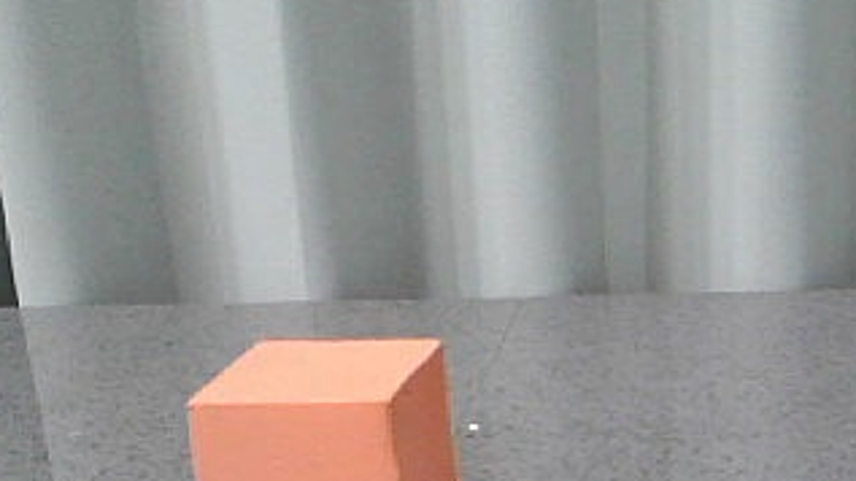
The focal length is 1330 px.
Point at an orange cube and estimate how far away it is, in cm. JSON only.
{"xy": [317, 471], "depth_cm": 38.0}
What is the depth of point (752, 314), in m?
0.66
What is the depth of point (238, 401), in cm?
37.7
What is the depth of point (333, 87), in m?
0.69
